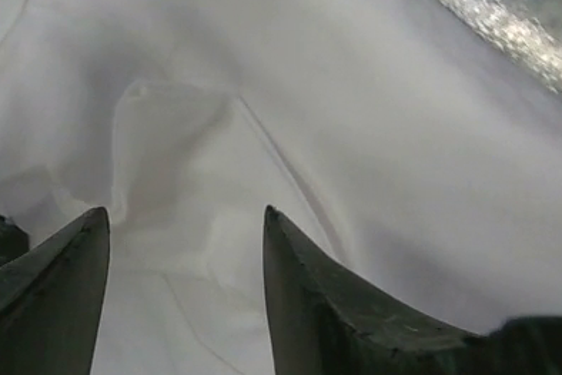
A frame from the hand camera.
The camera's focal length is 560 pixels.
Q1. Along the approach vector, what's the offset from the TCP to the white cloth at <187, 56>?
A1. 10.6 centimeters

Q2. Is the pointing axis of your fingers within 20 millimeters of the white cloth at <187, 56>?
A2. no

